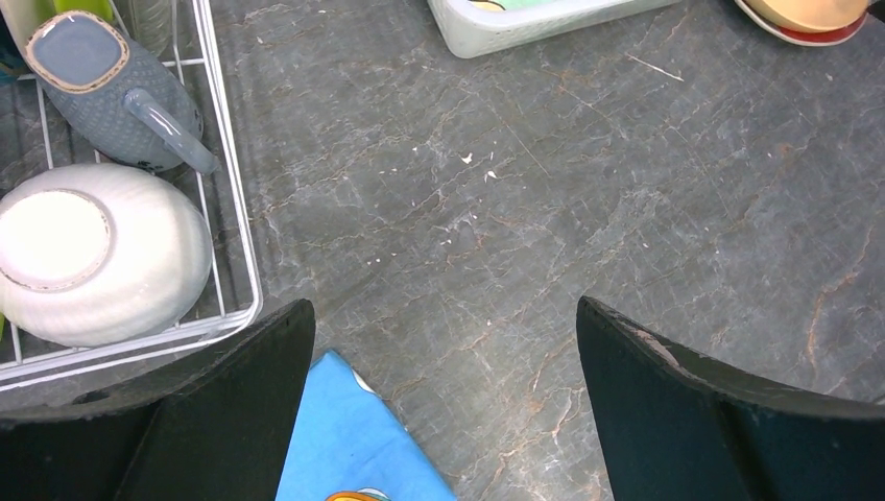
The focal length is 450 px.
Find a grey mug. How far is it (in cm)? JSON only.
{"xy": [115, 93], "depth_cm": 23.7}
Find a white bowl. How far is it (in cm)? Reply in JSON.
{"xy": [105, 242], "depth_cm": 23.8}
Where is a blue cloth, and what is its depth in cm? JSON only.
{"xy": [355, 453], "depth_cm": 31.9}
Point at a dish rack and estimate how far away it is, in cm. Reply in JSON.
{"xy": [56, 362], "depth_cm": 28.3}
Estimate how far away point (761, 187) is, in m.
0.46
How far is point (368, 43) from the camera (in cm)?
39.2
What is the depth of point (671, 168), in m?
0.44
